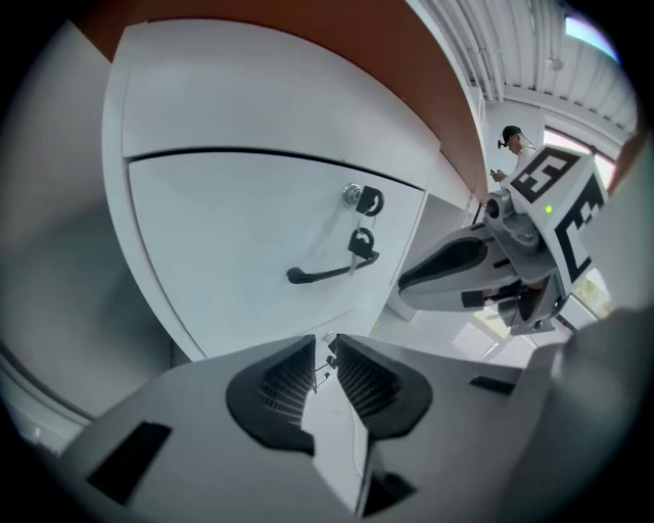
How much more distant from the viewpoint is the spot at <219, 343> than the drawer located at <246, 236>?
about 2.0cm
